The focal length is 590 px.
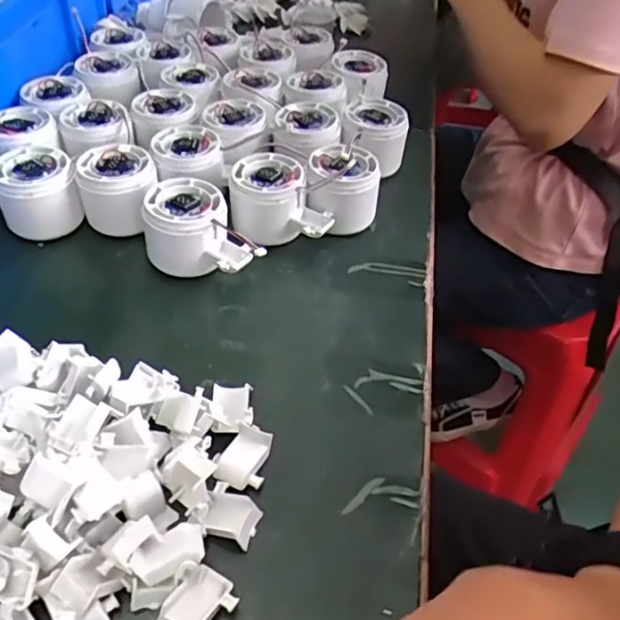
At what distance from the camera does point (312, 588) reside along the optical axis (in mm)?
285

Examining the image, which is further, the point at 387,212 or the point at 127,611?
the point at 387,212

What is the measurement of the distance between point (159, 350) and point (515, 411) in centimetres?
73.7

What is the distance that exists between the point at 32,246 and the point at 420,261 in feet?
0.975

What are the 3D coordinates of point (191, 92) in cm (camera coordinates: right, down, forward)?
(-10.6, -19.6, 53.0)

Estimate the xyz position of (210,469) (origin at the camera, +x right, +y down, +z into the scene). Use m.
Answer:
(-0.049, 0.079, 0.291)

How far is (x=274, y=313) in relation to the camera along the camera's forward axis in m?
0.410

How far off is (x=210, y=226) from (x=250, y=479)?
176mm

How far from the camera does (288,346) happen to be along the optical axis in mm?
389

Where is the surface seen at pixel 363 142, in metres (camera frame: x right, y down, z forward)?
(0.045, -0.141, 0.497)

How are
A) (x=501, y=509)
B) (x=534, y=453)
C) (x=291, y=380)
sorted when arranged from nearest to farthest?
(x=291, y=380) < (x=501, y=509) < (x=534, y=453)

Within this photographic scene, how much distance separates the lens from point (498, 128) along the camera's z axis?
0.813 metres

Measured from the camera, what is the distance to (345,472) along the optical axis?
0.327 m

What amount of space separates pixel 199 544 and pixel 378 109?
0.393 m

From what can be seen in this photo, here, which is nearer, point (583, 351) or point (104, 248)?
point (104, 248)

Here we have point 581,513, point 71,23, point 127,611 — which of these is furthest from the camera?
point 581,513

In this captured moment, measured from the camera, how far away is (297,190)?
1.438 feet

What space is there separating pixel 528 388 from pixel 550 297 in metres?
0.206

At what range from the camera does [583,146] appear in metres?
0.679

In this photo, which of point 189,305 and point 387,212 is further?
point 387,212

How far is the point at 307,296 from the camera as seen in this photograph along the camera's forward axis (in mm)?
424

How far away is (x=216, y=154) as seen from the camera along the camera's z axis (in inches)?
18.38

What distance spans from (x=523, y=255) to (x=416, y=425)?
1.577 feet
